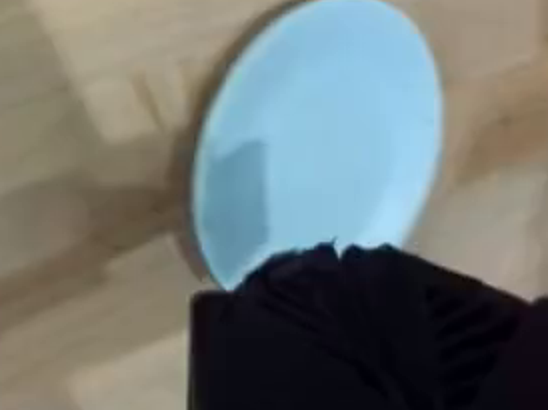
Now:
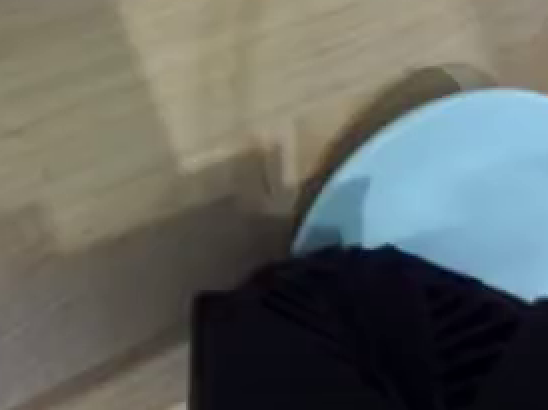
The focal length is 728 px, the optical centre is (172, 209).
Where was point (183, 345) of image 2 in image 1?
[94, 261]
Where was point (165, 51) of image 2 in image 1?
out of view
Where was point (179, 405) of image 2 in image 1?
[97, 319]
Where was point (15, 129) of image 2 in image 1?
out of view
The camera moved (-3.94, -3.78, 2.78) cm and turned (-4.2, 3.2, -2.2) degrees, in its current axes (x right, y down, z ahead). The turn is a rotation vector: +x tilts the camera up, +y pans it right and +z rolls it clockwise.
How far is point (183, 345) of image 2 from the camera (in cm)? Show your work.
Same point in image 1: (94, 261)
Lens distortion: small
Corrected for the turn = (94, 261) rotated by (4.2, -3.2, 2.2) degrees = (52, 204)
Disparity in y = 204 - 345 = -141 px
Pixels from centre = 204 - 209 = -5 px
Depth = (focal length * move down - pixels from centre * move ahead) / disparity = (728 * (-3.78) - (-5) * 2.78) / (-141) = (-2751.84 - (-13.9)) / (-141) = -2737.94 / (-141) = 19.4 cm
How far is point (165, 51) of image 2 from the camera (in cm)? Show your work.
Same point in image 1: out of view, so can't triangulate
Estimated depth: about 15.5 cm
